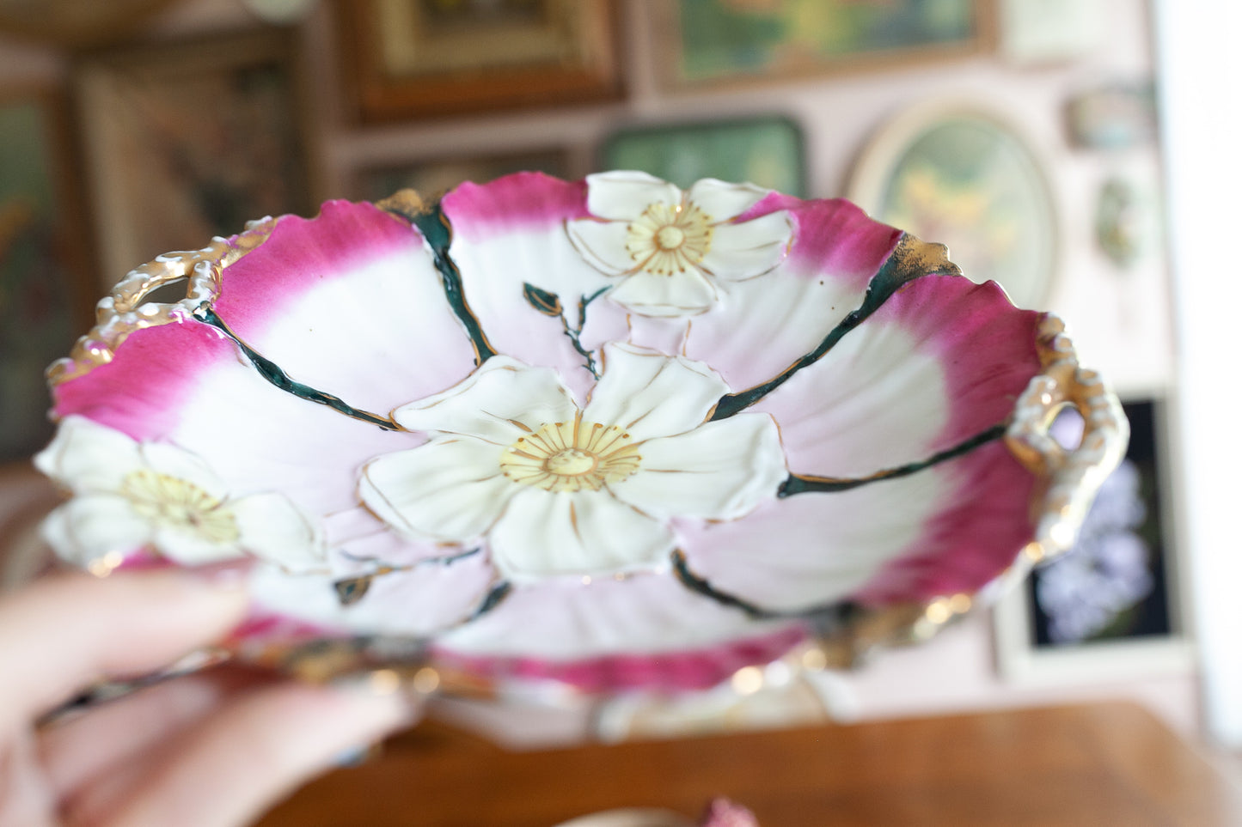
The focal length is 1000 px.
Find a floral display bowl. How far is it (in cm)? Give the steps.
Pixel: (572, 432)
Endpoints: (58, 432), (1124, 432)
Apparent size = 1124 − 58 = 1066 px
Actual size ≈ 25.0 cm
Distance from the camera = focal length × actual size ÷ apparent size = 1000 × 25.0 ÷ 1066 = 23.5 cm
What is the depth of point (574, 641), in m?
0.307
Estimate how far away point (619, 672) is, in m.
0.305
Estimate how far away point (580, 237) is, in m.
0.227
